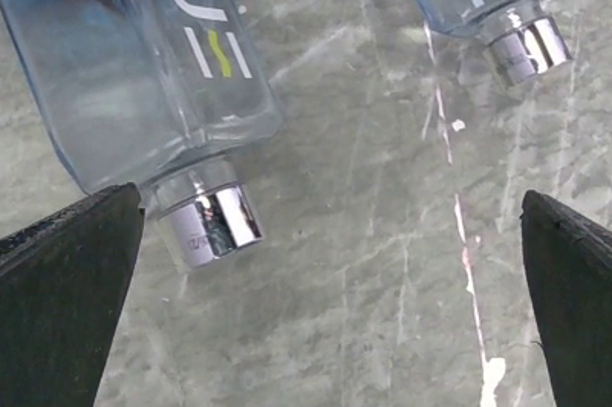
| required jaw opening for the silver cap at column 531, row 52 | 0.8 inches. |
| the silver cap at column 531, row 52 measured length | 1.2 inches. |
| the bottle at column 149, row 80 depth estimate | 8.2 inches. |
